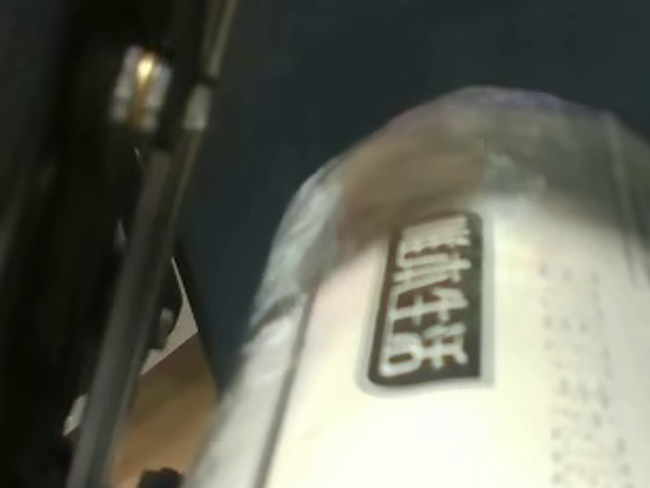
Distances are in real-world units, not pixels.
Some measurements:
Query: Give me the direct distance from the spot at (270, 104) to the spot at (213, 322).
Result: 3 in
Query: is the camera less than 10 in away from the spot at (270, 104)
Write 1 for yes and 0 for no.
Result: 0
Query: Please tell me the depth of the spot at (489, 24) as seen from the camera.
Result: 18 in
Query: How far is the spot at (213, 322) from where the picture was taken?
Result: 20 in
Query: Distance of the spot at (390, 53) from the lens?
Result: 19 in
